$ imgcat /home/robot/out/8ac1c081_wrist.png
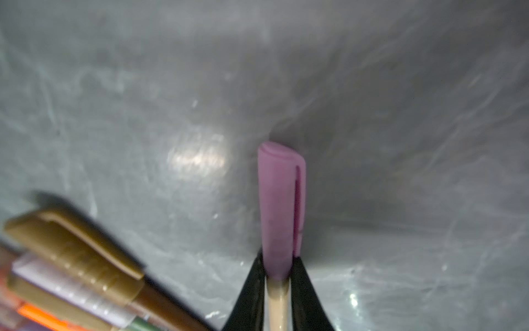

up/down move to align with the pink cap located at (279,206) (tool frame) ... 4cm up
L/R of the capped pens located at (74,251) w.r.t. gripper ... left
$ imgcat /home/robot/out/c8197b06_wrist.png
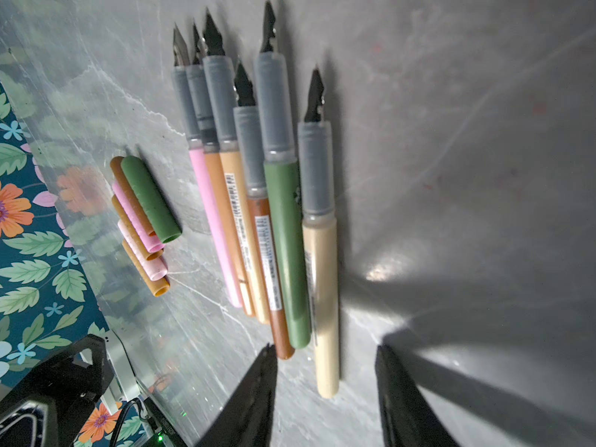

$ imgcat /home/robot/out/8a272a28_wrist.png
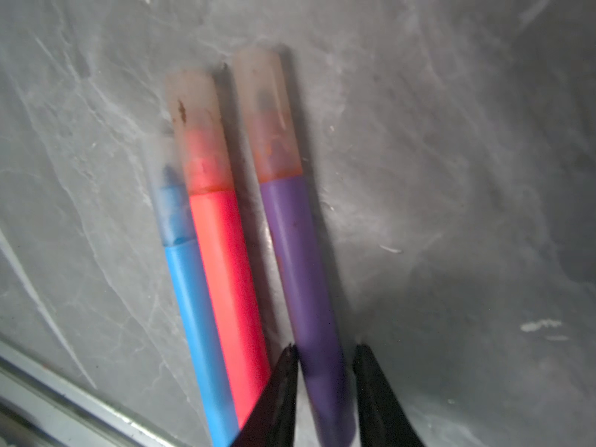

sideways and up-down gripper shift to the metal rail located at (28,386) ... 16cm left, 5cm down
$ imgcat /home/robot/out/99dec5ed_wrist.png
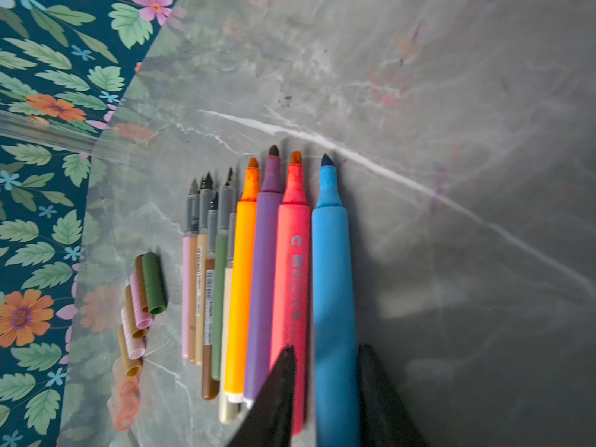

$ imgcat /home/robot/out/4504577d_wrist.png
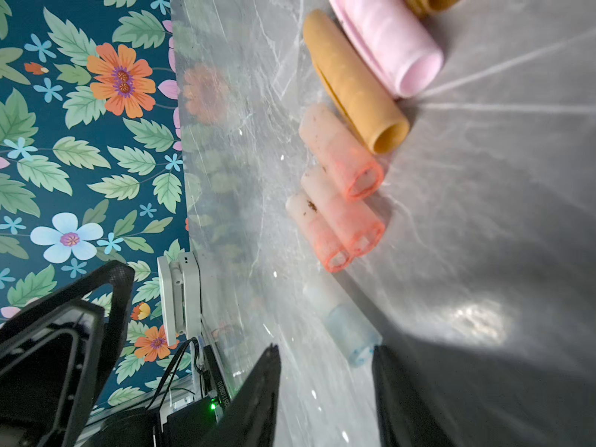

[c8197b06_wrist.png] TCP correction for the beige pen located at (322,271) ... 0cm right, 3cm up
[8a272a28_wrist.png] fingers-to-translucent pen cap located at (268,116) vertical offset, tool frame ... 8cm up
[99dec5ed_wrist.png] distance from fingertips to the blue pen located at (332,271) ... 3cm
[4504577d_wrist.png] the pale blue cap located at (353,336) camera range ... 9cm
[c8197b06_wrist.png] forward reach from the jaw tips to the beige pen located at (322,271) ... 1cm
